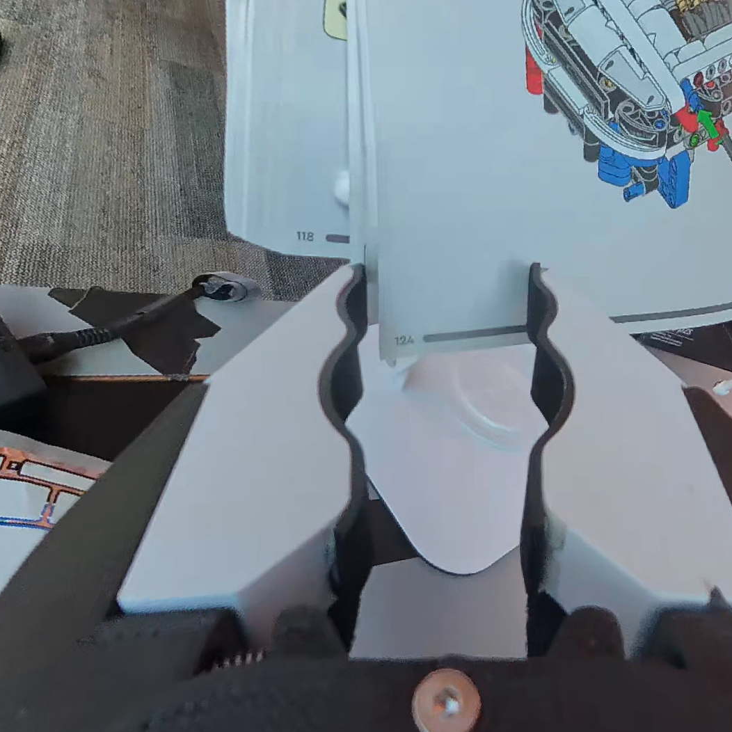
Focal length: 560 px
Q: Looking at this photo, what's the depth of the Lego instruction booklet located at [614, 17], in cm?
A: 13.1 centimetres
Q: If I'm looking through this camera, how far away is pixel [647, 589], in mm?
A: 61 millimetres
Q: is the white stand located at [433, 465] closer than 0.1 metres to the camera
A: no
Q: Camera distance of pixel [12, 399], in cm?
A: 25.6 centimetres
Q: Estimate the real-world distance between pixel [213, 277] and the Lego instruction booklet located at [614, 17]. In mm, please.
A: 277 millimetres
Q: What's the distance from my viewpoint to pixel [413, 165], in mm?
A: 129 millimetres
